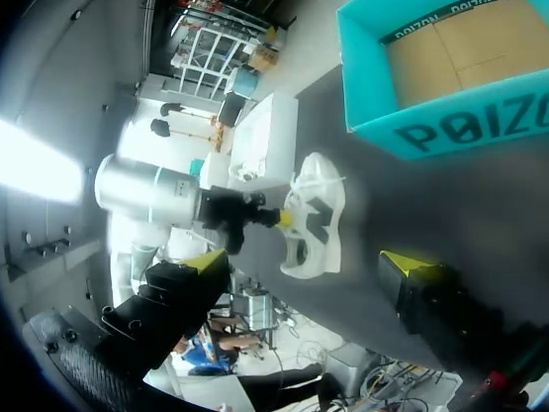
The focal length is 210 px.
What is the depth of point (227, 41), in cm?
325.0
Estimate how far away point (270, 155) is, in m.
0.594
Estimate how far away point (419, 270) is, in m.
0.073
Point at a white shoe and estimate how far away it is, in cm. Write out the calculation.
Pixel: (316, 198)
Edges: (308, 278), (318, 152)
Size in pixels = √((318 − 308)² + (278 − 152)²) = 126 px
Real size ≈ 27.5 cm
Distance = focal length × real size ÷ size in pixels = 210 × 27.5 ÷ 126 = 45.8 cm
